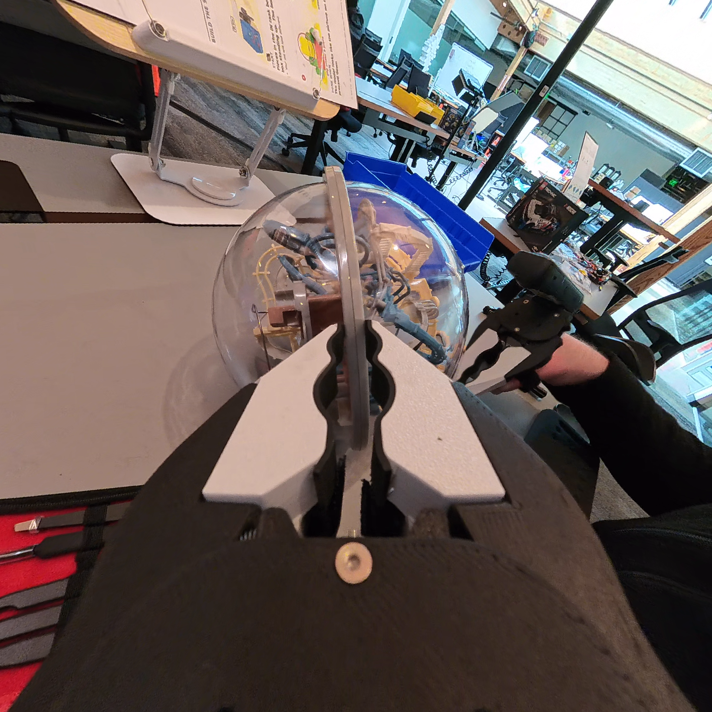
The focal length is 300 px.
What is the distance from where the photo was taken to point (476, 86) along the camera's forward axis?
2.497 metres

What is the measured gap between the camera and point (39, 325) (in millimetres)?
242

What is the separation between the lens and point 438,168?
4155 mm

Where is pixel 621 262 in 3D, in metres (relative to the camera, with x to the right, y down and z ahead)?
(2.476, -0.874, 2.788)

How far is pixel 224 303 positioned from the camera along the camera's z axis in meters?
0.181

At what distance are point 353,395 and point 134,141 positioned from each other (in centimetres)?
213.0

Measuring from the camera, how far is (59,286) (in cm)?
27.0

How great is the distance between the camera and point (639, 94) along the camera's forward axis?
187.26 inches

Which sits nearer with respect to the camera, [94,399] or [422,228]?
[422,228]

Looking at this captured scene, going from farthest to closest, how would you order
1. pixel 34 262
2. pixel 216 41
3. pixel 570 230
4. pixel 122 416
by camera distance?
pixel 570 230 → pixel 216 41 → pixel 34 262 → pixel 122 416

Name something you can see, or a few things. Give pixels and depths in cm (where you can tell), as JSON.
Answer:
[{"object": "grey ring", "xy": [342, 250]}, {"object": "white document stand", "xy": [193, 184], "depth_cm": 44.4}, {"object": "grey table", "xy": [96, 347], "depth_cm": 25.0}, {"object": "blue bin", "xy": [424, 201]}, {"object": "red tool case", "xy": [23, 539], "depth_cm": 16.6}, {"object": "clear plastic sphere", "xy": [270, 270]}]

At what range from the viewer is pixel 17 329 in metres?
0.234

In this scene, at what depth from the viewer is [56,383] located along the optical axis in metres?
0.222

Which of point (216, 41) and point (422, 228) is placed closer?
point (422, 228)

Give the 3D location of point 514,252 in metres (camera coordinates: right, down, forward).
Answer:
(0.813, -0.530, 1.532)

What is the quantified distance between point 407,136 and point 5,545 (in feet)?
9.730

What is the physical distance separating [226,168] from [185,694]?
65.3cm

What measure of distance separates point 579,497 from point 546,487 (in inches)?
15.75
